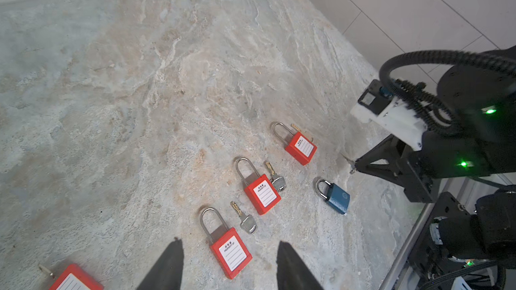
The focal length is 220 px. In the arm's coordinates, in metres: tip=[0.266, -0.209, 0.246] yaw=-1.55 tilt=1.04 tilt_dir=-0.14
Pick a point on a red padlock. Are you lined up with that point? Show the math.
Red padlock: pixel (299, 146)
Spot straight below the gripper: (176, 266)
Offset right in the picture ≈ 0.198 m
Offset up in the picture ≈ 0.172 m
Picture right, in the arm's axes = (cos(yaw), sin(yaw)) = (cos(-1.55), sin(-1.55)) = (0.021, -1.000)
Picture up, in the arm's axes = (-sin(yaw), cos(yaw)) = (1.000, 0.021)
Move = offset right * picture right + offset up * picture up = 0.198 * (0.021, -1.000) + 0.172 * (1.000, 0.021) = (0.176, -0.194) m
New position = tip + move = (0.266, -0.209) + (0.176, -0.194) = (0.442, -0.403) m
Length of the move = sqrt(0.176^2 + (-0.194)^2) = 0.262 m
Lined up (within 0.02 m)? 0.262 >= 0.02, so no
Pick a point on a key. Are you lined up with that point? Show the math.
Key: pixel (277, 180)
Spot straight below the gripper: (176, 266)
Offset right in the picture ≈ 0.155 m
Offset up in the picture ≈ 0.117 m
Picture right, in the arm's axes = (cos(yaw), sin(yaw)) = (cos(-1.55), sin(-1.55)) = (0.021, -1.000)
Picture up, in the arm's axes = (-sin(yaw), cos(yaw)) = (1.000, 0.021)
Move = offset right * picture right + offset up * picture up = 0.155 * (0.021, -1.000) + 0.117 * (1.000, 0.021) = (0.120, -0.153) m
New position = tip + move = (0.266, -0.209) + (0.120, -0.153) = (0.386, -0.362) m
Length of the move = sqrt(0.120^2 + (-0.153)^2) = 0.194 m
Lined up (within 0.02 m)? 0.194 >= 0.02, so no
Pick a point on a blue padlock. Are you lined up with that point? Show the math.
Blue padlock: pixel (337, 198)
Spot straight below the gripper: (176, 266)
Offset right in the picture ≈ 0.262 m
Offset up in the picture ≈ 0.093 m
Picture right, in the arm's axes = (cos(yaw), sin(yaw)) = (cos(-1.55), sin(-1.55)) = (0.021, -1.000)
Picture up, in the arm's axes = (-sin(yaw), cos(yaw)) = (1.000, 0.021)
Move = offset right * picture right + offset up * picture up = 0.262 * (0.021, -1.000) + 0.093 * (1.000, 0.021) = (0.099, -0.260) m
New position = tip + move = (0.266, -0.209) + (0.099, -0.260) = (0.365, -0.469) m
Length of the move = sqrt(0.099^2 + (-0.260)^2) = 0.278 m
Lined up (within 0.02 m)? 0.278 >= 0.02, so no
